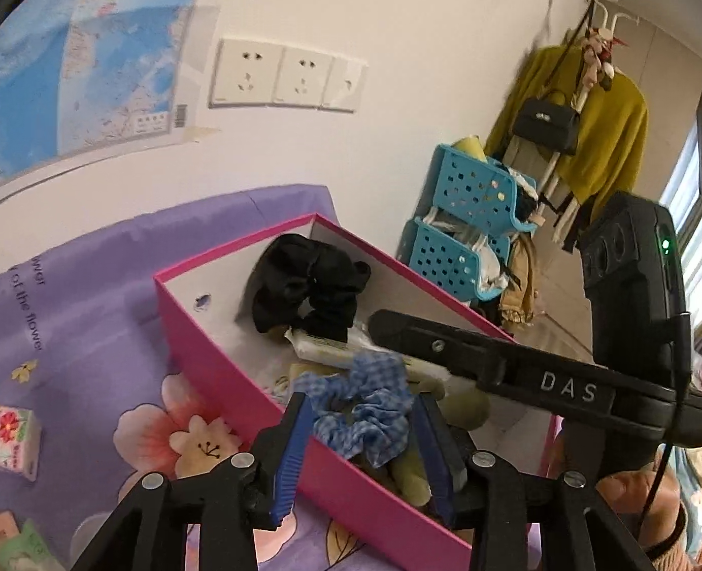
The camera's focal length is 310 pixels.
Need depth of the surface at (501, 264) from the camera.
Roughly 92.6 cm from the viewpoint.
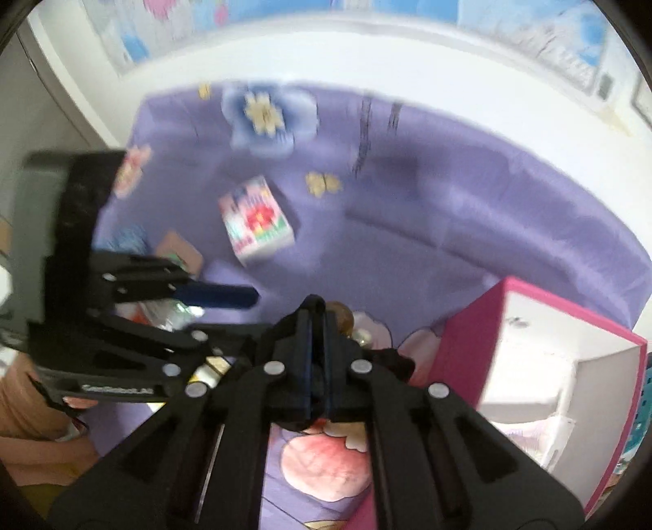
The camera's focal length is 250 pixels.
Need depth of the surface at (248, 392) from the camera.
Roughly 6.7 cm from the viewpoint.
